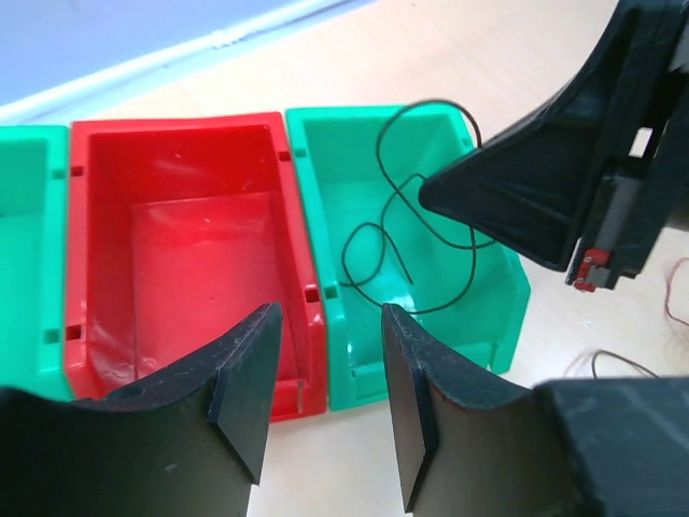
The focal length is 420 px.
If only the right half of the picture were blacked out, would the red bin at (187, 228) be mostly blacked out too? -> no
If this photo were rotated a quarter turn clockwise, which part would the red bin at (187, 228) end up in, bottom or top? -> top
